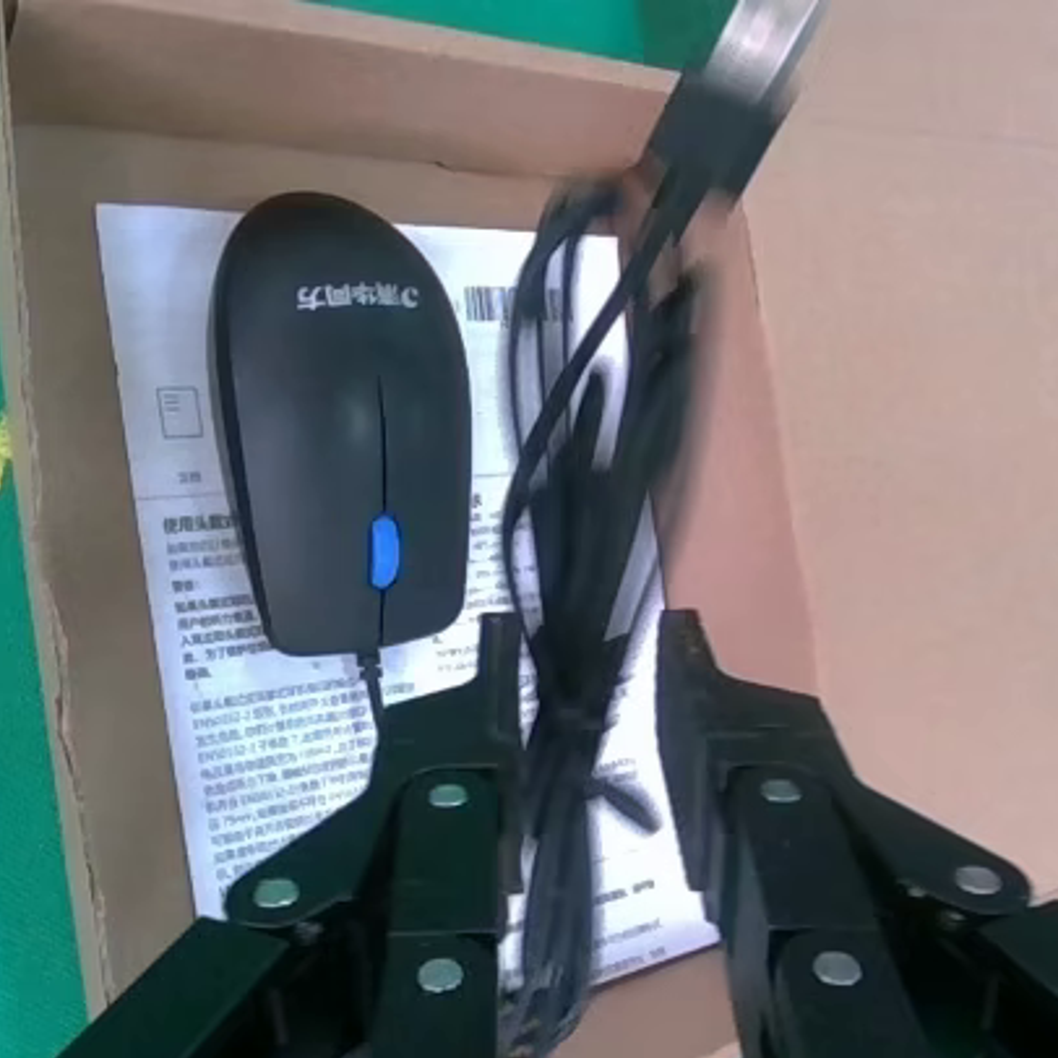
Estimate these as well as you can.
- Before I do anything, I need to know how wide the mouse at pixel <337, 431> is.
- 5.5 cm
- Distance of the mouse at pixel <337, 431> from the lens?
- 24.1 cm
- Length of the mouse at pixel <337, 431>?
- 10.2 cm
